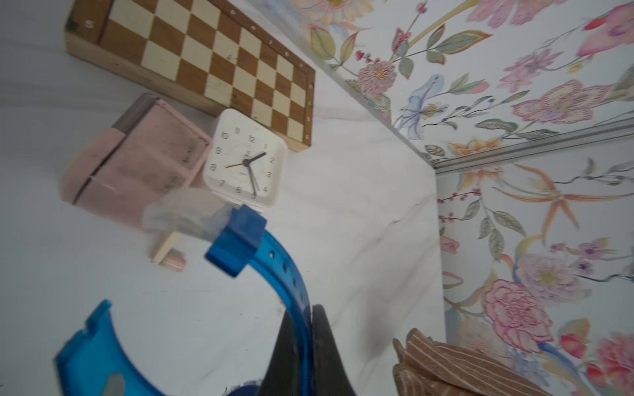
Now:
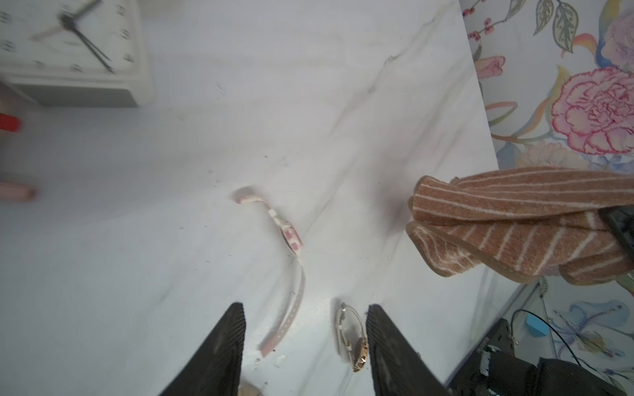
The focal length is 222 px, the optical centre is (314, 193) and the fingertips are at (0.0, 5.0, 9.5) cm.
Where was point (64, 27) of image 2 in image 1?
[243, 164]
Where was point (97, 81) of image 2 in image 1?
[245, 199]
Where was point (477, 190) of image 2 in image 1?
[453, 359]
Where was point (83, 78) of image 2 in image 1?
[240, 196]
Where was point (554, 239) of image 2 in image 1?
out of view
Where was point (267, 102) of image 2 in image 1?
[319, 231]
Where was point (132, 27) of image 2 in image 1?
[275, 171]
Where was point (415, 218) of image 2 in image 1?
[404, 361]
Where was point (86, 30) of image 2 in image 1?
[253, 168]
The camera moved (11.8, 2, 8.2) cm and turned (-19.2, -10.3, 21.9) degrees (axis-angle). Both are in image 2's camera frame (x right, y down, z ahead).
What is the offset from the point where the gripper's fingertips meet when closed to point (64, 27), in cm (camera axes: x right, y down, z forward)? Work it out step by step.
In image 1: (243, 164)
Lens distortion: small
Corrected for the turn = (243, 164) rotated by (19.2, 10.3, -21.9) degrees = (260, 110)
Shift in x = 260 - 64 = 196 px
Pixels from centre = 260 - 314 = -54 px
Depth = (focal length * move right - pixels from centre * move ahead) / shift = (222 * 11.8 - (-54) * 8.2) / 196 = (2619.6 - (-442.8)) / 196 = 3062.4 / 196 = 15.6 cm
Right of the camera ≈ -17.6 cm
Down from the camera ≈ -10.9 cm
Offset = (right, down, depth) - fingertips = (-17.6, -10.9, 15.6) - (0.0, 5.0, 9.5) = (-17.6, -15.9, 6.1) cm
Between the fingers? no
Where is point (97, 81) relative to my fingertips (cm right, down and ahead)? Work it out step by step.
In image 1: (245, 199)
Lens distortion: small
Corrected for the turn = (245, 199) rotated by (19.2, 10.3, -21.9) degrees = (278, 144)
Shift in x = 278 - 97 = 181 px
Pixels from centre = 278 - 314 = -36 px
Depth = (focal length * move right - pixels from centre * move ahead) / shift = (222 * 11.8 - (-36) * 8.2) / 181 = (2619.6 - (-295.2)) / 181 = 2914.8 / 181 = 16.1 cm
Right of the camera ≈ -15.7 cm
Down from the camera ≈ -7.6 cm
Offset = (right, down, depth) - fingertips = (-15.7, -7.6, 16.1) - (0.0, 5.0, 9.5) = (-15.7, -12.6, 6.6) cm
Between the fingers? no
